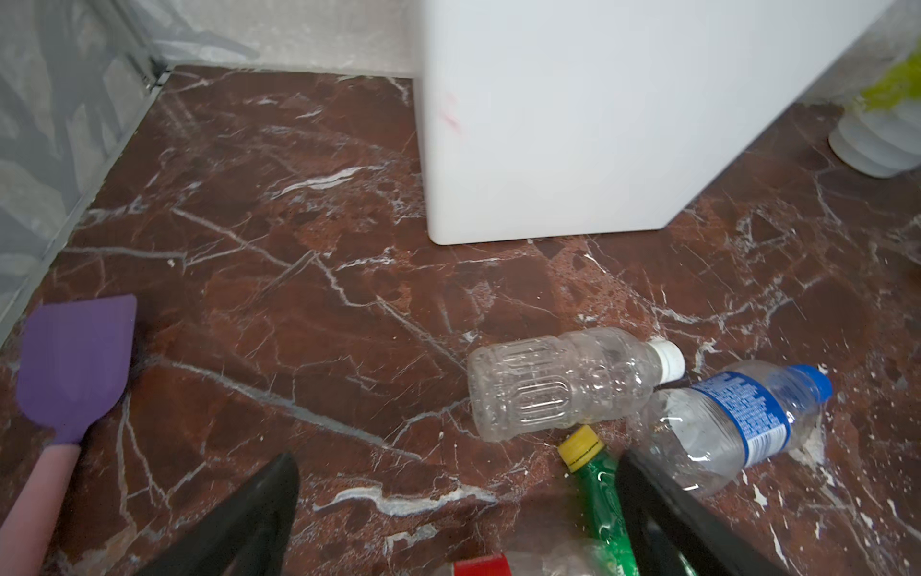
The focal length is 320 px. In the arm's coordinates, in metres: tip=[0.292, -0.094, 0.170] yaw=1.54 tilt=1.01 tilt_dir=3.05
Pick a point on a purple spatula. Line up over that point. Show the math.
Purple spatula: pixel (75, 361)
Where the gripper would land: (436, 485)
Gap right in the picture ≈ -0.267 m
Gap up in the picture ≈ 0.077 m
Picture right, in the arm's axes = (cos(yaw), sin(yaw)) = (cos(1.54), sin(1.54)) = (0.031, 1.000)
Picture up, in the arm's axes = (-sin(yaw), cos(yaw)) = (-1.000, 0.031)
Move = gap right × picture right + gap up × picture up = -0.267 × (0.031, 1.000) + 0.077 × (-1.000, 0.031) = (-0.085, -0.265) m
Goal = tip + move = (0.292, -0.094) + (-0.085, -0.265) = (0.207, -0.359) m
Distance to move = √((-0.085)² + (-0.265)²) = 0.278 m
Lined up before the move (within 0.02 m)? 0.278 ≥ 0.02, so no
